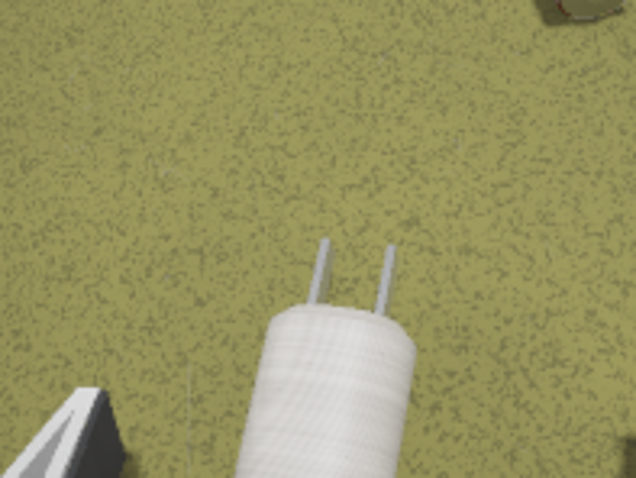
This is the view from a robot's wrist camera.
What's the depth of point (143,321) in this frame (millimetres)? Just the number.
167
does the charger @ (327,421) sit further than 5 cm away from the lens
Yes
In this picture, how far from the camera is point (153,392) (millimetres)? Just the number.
160
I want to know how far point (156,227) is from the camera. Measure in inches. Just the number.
7.0
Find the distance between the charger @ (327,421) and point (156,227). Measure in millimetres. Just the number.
71
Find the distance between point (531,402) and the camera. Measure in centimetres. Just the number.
14.3
